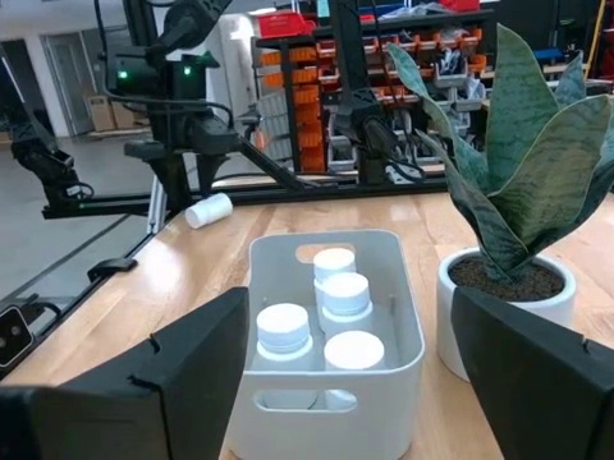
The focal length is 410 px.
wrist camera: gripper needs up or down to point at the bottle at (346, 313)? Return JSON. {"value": "down"}
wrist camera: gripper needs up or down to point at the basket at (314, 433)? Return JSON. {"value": "down"}
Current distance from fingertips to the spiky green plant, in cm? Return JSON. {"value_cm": 17}
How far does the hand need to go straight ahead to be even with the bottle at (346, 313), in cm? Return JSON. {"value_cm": 17}
